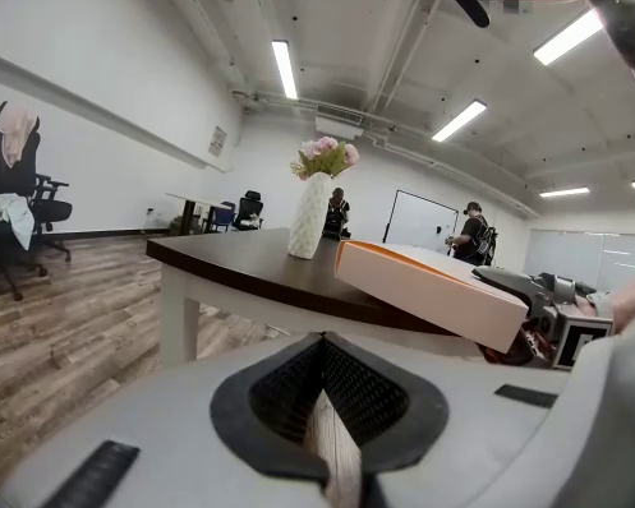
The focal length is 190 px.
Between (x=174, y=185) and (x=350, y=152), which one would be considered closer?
(x=350, y=152)

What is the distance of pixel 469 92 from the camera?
2073mm

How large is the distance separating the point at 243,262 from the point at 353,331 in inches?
7.51

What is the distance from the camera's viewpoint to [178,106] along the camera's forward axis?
6.886ft

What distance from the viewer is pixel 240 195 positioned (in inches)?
163.66

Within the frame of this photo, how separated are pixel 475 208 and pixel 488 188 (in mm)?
2128

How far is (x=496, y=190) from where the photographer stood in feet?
11.22

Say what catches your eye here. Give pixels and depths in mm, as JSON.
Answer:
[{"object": "folder", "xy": [429, 290], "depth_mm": 204}]

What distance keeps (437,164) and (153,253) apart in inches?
182.01

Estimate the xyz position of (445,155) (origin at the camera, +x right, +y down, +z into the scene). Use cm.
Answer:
(305.5, -231.2, 372.1)

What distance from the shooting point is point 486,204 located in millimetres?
3984

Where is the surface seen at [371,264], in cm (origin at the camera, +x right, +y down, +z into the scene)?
(7.0, 1.5, 24.9)

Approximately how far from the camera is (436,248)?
9.894 ft

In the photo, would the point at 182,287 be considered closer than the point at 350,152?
Yes

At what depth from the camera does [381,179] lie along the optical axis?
4034mm

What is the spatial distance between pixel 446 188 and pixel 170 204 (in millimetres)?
5926

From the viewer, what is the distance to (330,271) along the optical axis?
396mm

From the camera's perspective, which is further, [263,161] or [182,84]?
[263,161]
